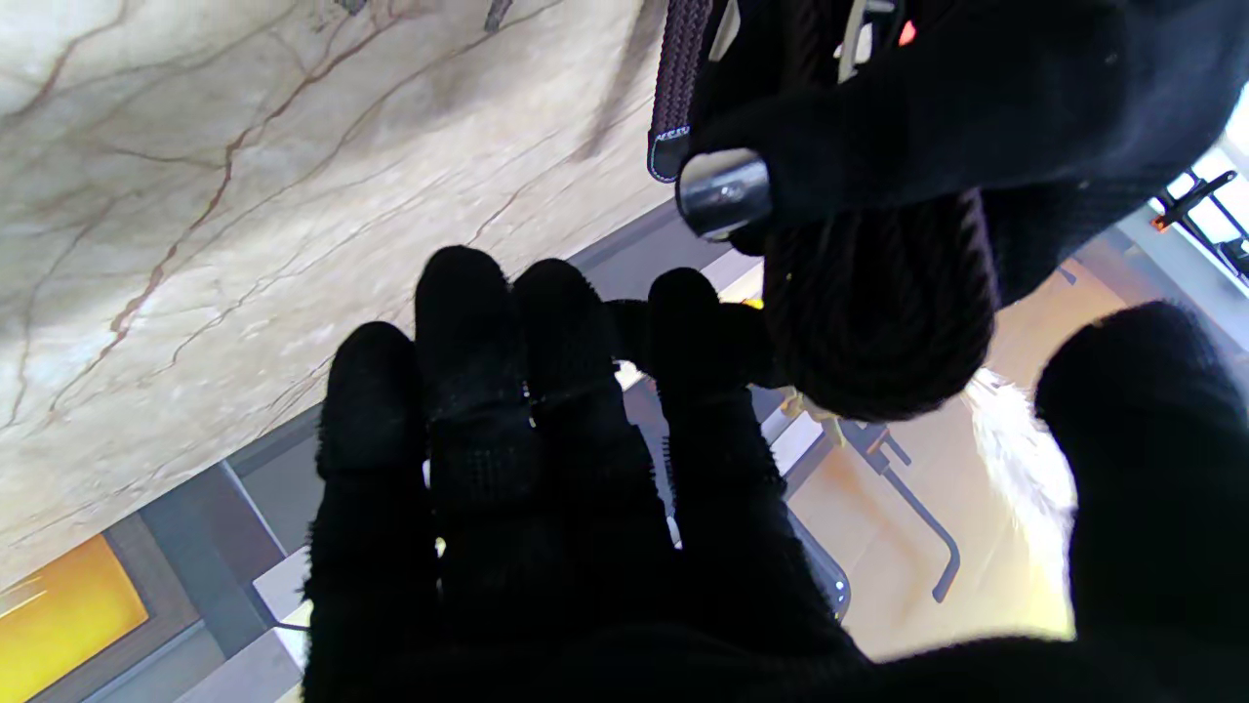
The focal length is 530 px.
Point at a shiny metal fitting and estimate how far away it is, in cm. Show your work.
Pixel: (722, 184)
Opposite edges: (716, 152), (730, 232)
Apparent span = √((730 − 716)² + (232 − 152)²) = 81 px
Actual span ≈ 1.4 cm
Depth = focal length × actual span ÷ apparent span = 530 × 1.4 ÷ 81 = 9.2 cm
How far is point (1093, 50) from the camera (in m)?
0.082
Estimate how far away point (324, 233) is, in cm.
23.3
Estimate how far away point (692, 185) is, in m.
0.095
